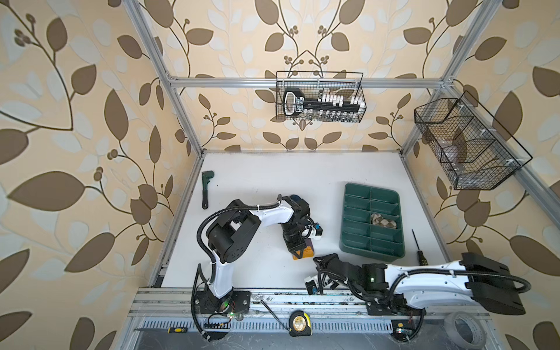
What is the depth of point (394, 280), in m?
0.545
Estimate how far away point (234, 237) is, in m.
0.501
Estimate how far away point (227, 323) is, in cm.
73.9
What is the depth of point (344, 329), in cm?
70.7
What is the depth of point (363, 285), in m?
0.598
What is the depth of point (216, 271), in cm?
56.8
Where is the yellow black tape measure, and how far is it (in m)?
(299, 322), 0.687 m
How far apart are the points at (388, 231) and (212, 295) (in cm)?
70.0
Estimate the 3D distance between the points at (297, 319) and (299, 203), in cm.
37.6
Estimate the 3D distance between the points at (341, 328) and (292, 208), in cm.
43.4
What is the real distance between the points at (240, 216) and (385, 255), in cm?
54.5
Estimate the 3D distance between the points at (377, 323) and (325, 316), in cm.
17.4
